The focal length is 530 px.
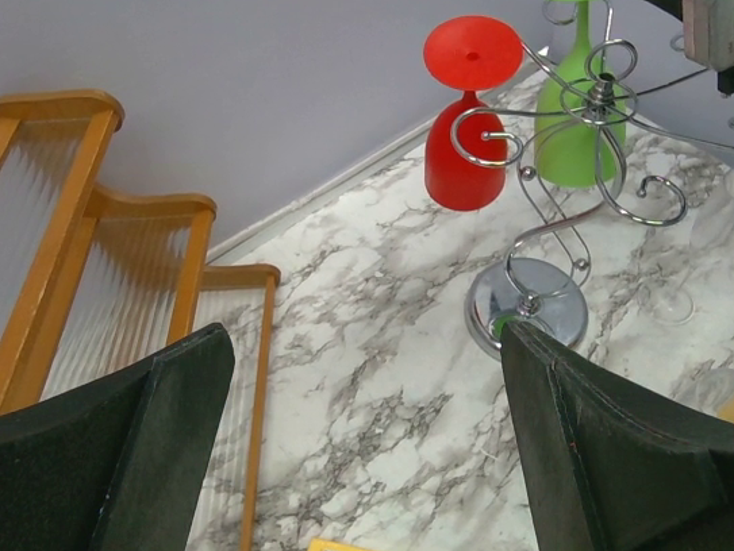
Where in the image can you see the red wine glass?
(462, 182)

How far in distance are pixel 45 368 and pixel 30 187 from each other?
17.2 centimetres

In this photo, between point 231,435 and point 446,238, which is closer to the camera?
point 231,435

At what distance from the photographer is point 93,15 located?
1.544 feet

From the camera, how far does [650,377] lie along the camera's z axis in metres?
0.591

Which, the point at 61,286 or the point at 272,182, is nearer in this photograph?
the point at 61,286

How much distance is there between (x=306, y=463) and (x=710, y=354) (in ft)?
1.575

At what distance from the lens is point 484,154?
1.517 feet

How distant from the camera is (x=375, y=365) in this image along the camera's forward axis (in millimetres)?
628

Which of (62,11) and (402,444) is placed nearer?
(62,11)

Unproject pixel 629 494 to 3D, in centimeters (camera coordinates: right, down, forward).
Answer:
(3.6, 3.1, 7.2)

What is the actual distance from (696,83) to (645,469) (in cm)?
89.2

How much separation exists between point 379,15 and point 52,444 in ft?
2.272

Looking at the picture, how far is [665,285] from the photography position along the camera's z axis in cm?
65.3

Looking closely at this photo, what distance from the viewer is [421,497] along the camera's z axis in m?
0.542

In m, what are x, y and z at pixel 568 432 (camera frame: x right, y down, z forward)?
(0.037, 0.029, 0.096)

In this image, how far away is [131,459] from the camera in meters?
0.093

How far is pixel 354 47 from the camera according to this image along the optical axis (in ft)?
2.214
